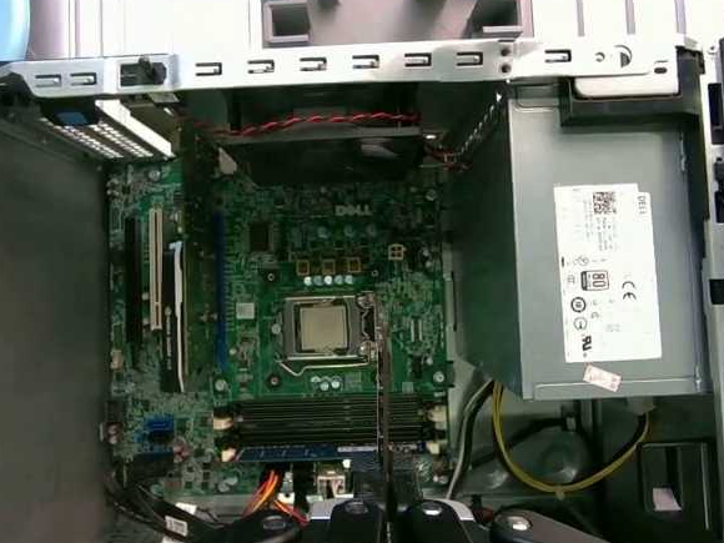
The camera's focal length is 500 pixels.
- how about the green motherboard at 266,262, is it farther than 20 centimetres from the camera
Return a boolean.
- true
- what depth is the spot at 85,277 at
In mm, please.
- approx. 332 millimetres
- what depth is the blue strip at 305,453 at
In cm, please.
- approx. 34 centimetres
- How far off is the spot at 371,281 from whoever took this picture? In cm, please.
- approx. 36 centimetres
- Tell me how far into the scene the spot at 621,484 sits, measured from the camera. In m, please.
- approx. 0.32 metres
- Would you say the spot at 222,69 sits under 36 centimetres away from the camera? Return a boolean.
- true
